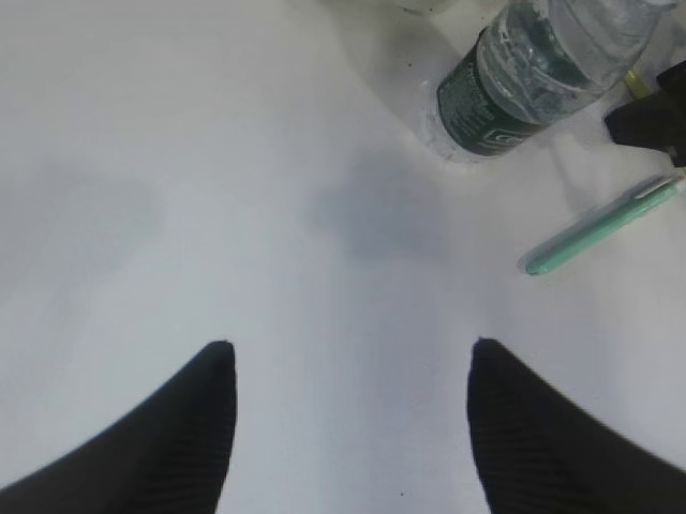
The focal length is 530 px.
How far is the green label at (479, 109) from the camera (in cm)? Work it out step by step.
True size ≈ 5.3 cm
Endpoints: (450, 73), (512, 148)
Size in the image = √((512 − 450)² + (148 − 73)²) = 97 px
Distance = focal length × true size ÷ size in the image = 530 × 5.3 ÷ 97 = 29.0 cm
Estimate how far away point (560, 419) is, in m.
0.09
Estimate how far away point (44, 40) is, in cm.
29.9
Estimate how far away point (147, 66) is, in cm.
30.8
